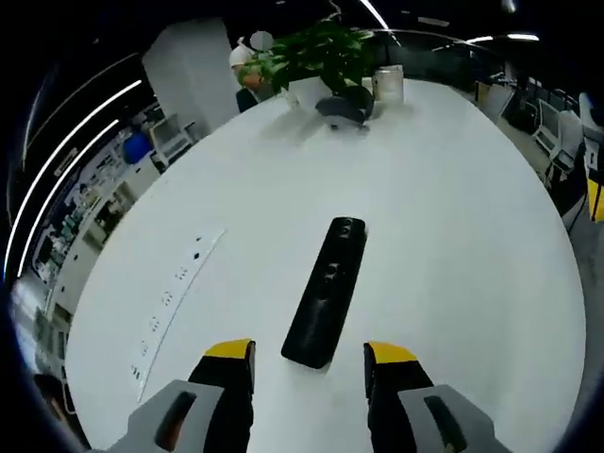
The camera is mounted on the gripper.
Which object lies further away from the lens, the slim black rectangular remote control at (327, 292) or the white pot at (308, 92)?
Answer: the white pot
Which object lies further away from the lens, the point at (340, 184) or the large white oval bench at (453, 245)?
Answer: the point at (340, 184)
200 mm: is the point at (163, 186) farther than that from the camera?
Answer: yep
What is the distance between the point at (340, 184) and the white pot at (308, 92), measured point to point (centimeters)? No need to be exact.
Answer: roughly 34 cm
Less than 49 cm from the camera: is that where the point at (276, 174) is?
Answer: yep
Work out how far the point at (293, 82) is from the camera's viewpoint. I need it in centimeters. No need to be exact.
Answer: roughly 40 cm
